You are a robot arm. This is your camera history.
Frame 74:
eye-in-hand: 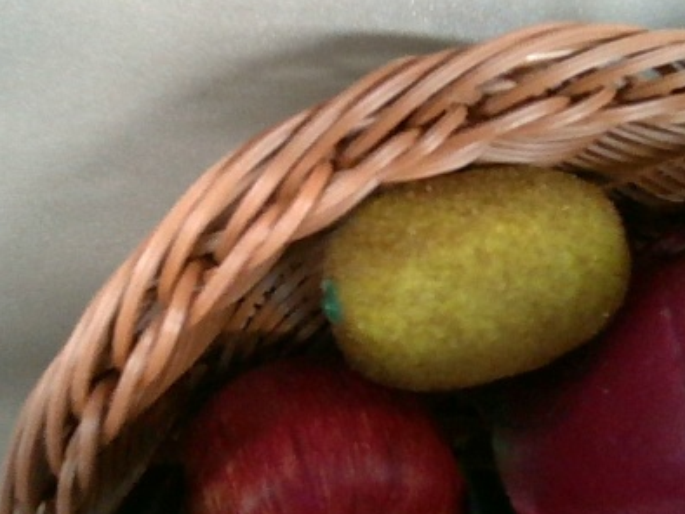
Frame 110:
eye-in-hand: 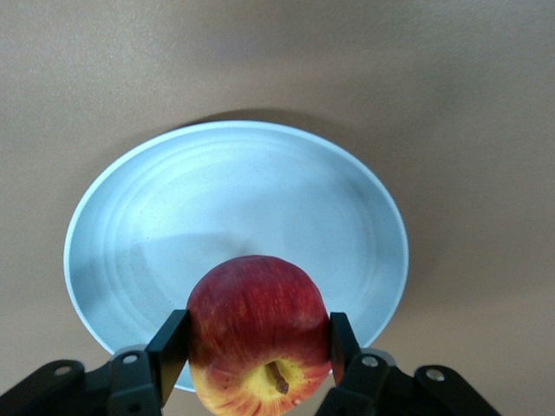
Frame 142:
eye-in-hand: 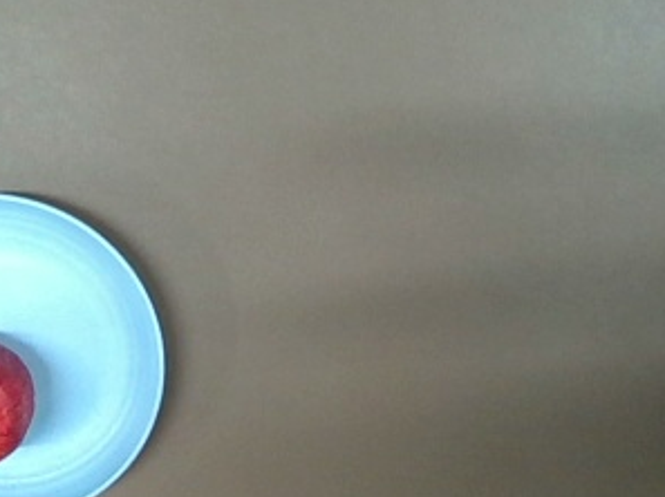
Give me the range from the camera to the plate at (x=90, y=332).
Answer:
50.1 cm
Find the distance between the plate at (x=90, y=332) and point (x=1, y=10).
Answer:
18.9 cm
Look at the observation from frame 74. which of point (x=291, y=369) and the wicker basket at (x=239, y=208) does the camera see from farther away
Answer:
point (x=291, y=369)
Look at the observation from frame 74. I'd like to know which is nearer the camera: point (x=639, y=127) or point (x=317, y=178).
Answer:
point (x=317, y=178)
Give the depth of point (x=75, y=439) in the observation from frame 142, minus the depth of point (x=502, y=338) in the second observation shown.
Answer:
23.2 cm
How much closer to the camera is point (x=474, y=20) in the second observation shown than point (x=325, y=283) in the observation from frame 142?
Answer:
36.0 cm
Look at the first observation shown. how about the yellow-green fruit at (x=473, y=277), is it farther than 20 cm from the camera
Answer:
no
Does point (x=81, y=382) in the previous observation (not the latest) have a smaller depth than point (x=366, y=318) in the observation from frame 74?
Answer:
yes
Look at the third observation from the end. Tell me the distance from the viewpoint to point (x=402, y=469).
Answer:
13.8 cm
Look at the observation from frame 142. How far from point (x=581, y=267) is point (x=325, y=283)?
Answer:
15.7 cm
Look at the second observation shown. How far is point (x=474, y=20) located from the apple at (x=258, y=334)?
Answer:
18.2 cm
